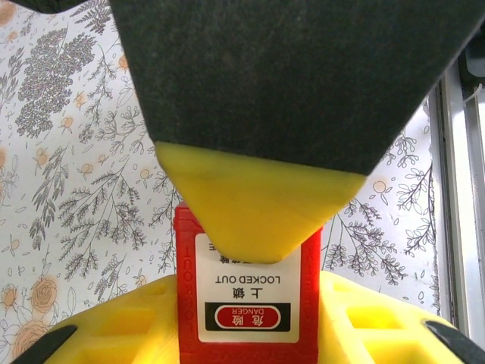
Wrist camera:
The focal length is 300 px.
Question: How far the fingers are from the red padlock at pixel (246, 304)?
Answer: 17 mm away.

